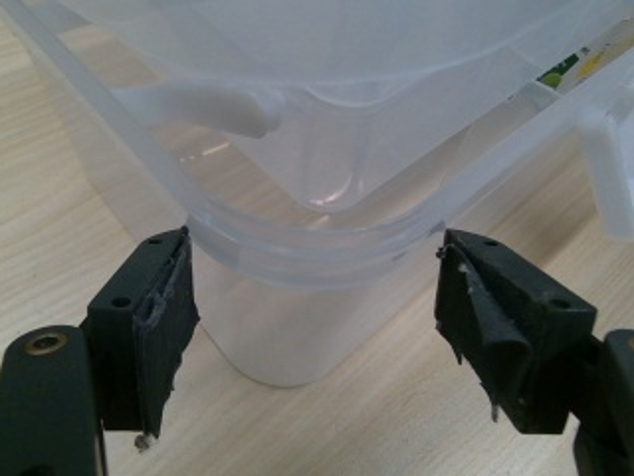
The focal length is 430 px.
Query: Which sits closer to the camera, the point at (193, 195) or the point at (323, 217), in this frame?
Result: the point at (193, 195)
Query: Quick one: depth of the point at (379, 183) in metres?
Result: approx. 0.24 m
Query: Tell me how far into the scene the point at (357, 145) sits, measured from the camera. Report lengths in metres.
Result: approx. 0.25 m
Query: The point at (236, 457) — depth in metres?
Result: approx. 0.15 m
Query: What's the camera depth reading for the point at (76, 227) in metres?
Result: approx. 0.20 m
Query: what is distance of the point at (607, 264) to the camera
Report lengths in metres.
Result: approx. 0.22 m
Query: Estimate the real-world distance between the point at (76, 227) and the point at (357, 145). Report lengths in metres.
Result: approx. 0.16 m
